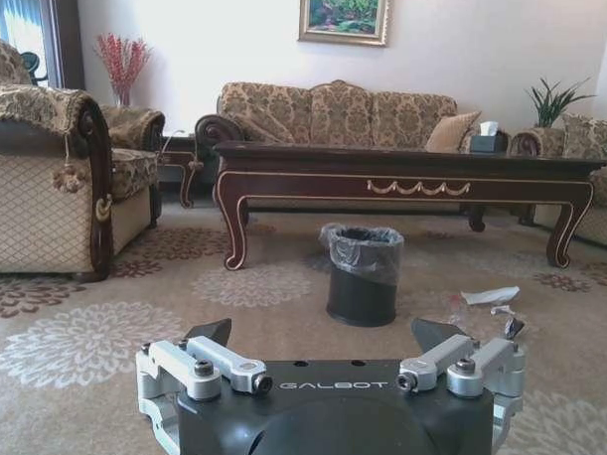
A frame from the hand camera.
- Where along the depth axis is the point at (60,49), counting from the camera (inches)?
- 111.7 inches
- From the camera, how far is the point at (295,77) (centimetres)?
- 347.2 centimetres
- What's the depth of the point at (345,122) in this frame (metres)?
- 3.303 metres
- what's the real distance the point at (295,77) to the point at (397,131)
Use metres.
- 1.015 metres
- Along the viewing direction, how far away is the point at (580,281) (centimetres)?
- 165.0 centimetres
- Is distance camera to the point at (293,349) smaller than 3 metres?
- Yes
